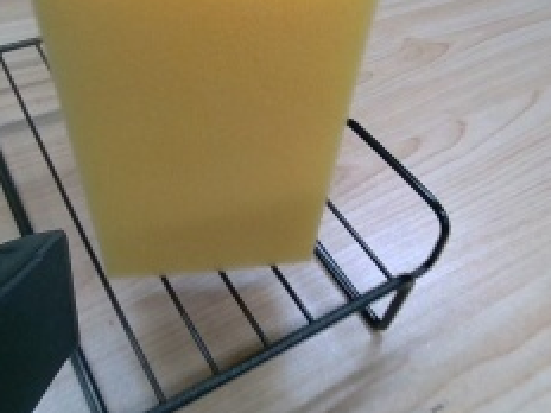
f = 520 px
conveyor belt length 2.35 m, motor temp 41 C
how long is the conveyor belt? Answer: The conveyor belt is 2.35 m long.
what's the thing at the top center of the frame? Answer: It's a yellow block that looks like a sponge.
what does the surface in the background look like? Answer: pale wood grain
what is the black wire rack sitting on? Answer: a light wood-grain surface
Are the camera and pixel [129, 20] less than 4 cm apart? Reply YES or NO. Answer: NO
Give me the direct distance from pixel [535, 81] to the yellow sponge at [205, 103]. Answer: It comes to 27.3 cm.
does pixel [317, 91] sit closer to the lens than pixel [535, 81] does
Reply YES or NO. Answer: YES
